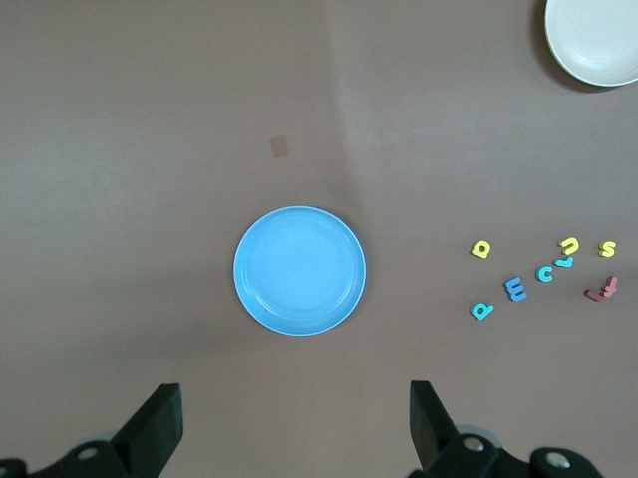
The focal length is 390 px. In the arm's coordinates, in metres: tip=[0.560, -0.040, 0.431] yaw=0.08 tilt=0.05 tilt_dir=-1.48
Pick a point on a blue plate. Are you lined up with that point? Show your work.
Blue plate: at (300, 261)
Spot straight below the gripper: (315, 246)
Offset right in the image ≈ -0.023 m
Offset up in the image ≈ -0.023 m
Image right, in the arm's axes = (cos(yaw), sin(yaw)) = (cos(0.08), sin(0.08)) = (0.997, 0.080)
Image up, in the arm's axes = (-sin(yaw), cos(yaw)) = (-0.080, 0.997)
Move = offset right × image right + offset up × image up = -0.023 × (0.997, 0.080) + (-0.023) × (-0.080, 0.997) = (-0.021, -0.025) m
New position = tip + move = (0.560, -0.040) + (-0.021, -0.025) = (0.539, -0.065) m
Length of the move = √((-0.021)² + (-0.025)²) = 0.033 m
Lined up (within 0.02 m)? 0.033 ≥ 0.02, so no
